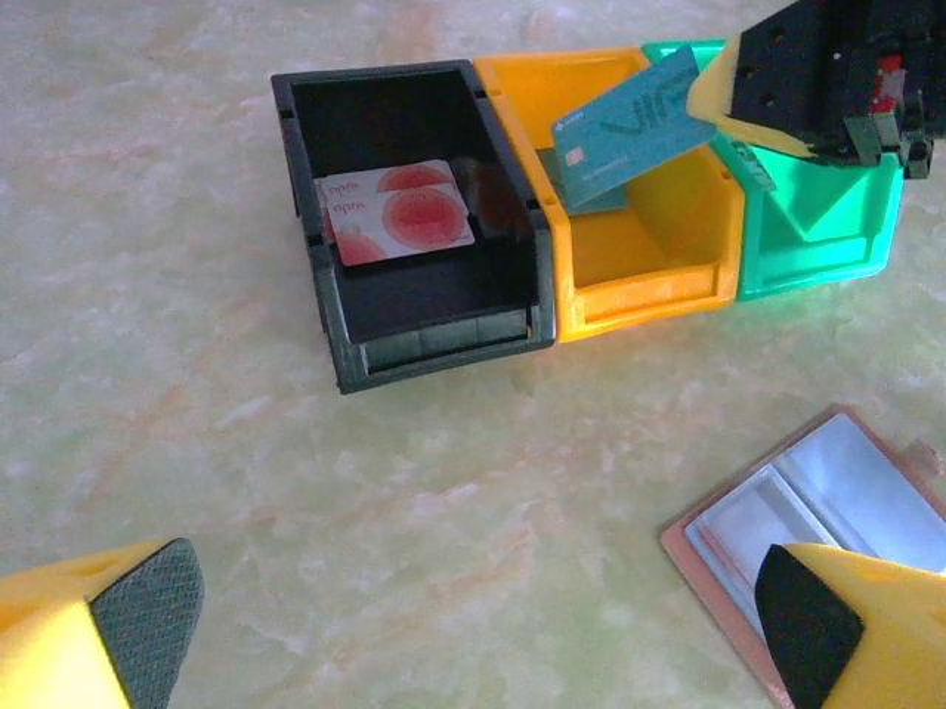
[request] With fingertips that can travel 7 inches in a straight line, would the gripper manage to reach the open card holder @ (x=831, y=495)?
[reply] no
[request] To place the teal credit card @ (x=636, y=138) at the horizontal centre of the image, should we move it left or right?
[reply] left
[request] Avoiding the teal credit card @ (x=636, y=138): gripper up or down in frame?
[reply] down
